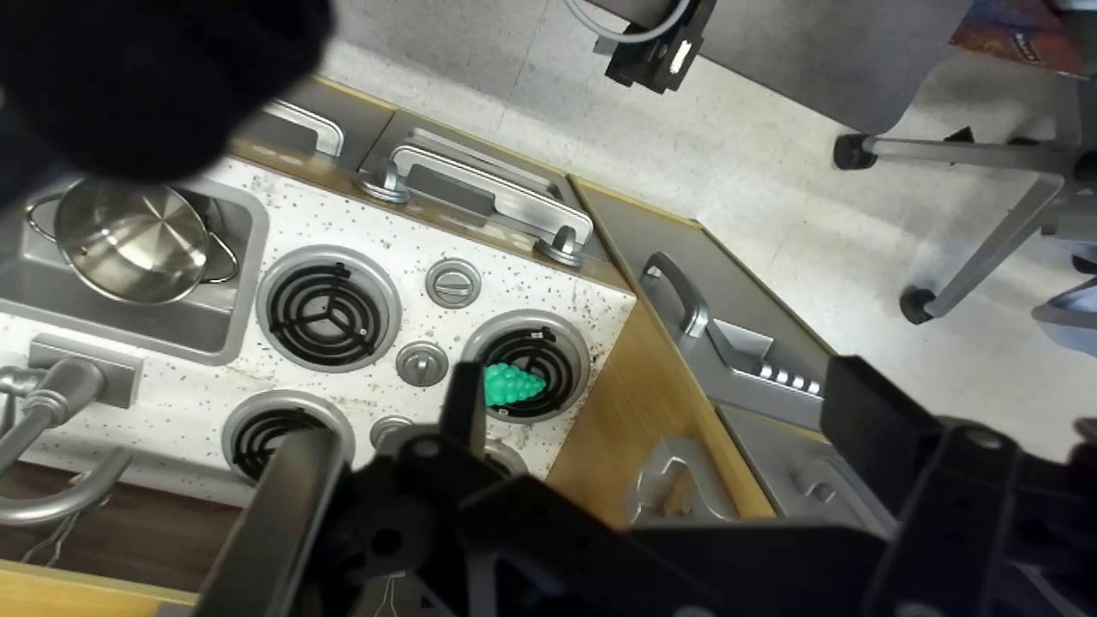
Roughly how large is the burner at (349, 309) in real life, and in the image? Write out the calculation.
Physical size ≈ 13.0 cm
Opposite edges: (258, 309), (399, 309)
Size in the image = 399 − 258 = 141 px
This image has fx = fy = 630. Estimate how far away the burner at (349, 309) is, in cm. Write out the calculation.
Distance from the camera = focal length × physical size ÷ size in the image = 630 × 13.0 ÷ 141 = 58.1 cm
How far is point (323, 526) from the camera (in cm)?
9.5
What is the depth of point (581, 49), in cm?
106.0
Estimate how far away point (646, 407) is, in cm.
55.1
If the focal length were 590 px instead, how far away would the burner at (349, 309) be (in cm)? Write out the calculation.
Distance from the camera = focal length × physical size ÷ size in the image = 590 × 13.0 ÷ 141 = 54.4 cm
